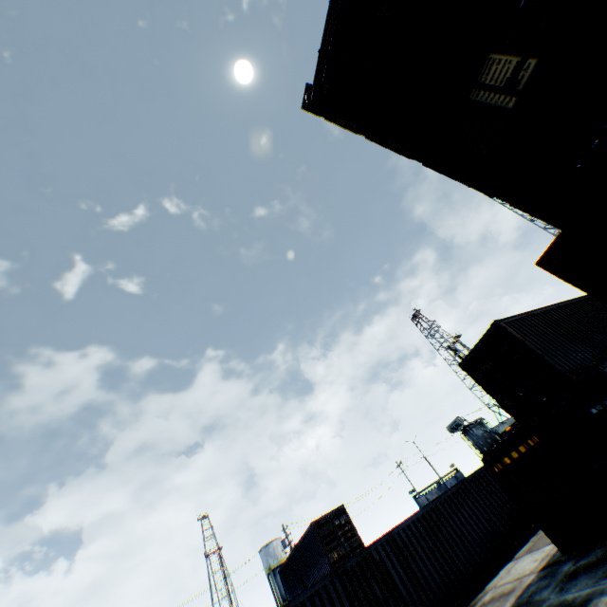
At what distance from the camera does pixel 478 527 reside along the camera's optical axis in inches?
513

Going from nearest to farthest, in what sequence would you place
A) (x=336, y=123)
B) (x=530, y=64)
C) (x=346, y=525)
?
(x=530, y=64) < (x=336, y=123) < (x=346, y=525)

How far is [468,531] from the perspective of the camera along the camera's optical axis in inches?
504

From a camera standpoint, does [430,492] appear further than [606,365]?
Yes

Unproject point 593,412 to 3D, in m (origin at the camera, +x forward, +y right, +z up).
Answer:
(8.00, 7.64, -2.86)

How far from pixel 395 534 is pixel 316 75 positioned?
49.2 feet

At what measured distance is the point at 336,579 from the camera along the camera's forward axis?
1055cm

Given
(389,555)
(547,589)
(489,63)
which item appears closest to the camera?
(489,63)

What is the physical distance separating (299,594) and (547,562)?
7.85 m

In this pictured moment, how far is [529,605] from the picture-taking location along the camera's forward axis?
7.62 meters

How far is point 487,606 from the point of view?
9.46 meters

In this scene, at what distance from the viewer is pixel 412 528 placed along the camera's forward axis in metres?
12.4

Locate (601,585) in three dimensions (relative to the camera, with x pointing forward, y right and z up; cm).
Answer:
(629, 618, -584)

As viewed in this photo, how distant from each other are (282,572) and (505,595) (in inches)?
911

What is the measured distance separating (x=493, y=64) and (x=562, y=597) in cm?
1072

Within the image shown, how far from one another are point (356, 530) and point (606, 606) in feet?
56.0

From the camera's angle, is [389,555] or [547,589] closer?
[547,589]

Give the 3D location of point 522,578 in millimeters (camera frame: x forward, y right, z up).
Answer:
(9625, 6933, -8708)

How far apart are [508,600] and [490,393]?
612 centimetres

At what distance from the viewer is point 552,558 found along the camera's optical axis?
9422 millimetres

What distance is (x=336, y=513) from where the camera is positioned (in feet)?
66.6

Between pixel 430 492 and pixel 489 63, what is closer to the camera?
pixel 489 63

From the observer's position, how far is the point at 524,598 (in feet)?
26.7
